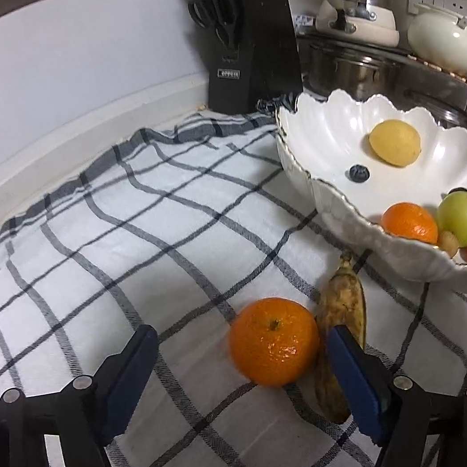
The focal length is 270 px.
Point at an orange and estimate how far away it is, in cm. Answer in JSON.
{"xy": [273, 338], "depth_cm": 12.4}
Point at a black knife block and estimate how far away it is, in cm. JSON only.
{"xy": [263, 68], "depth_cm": 32.9}
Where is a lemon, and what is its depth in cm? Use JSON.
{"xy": [394, 140], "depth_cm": 24.4}
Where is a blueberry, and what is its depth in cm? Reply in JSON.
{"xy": [359, 174], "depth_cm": 24.2}
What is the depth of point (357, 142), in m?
0.285
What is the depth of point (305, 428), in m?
0.122
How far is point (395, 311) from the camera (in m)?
0.166
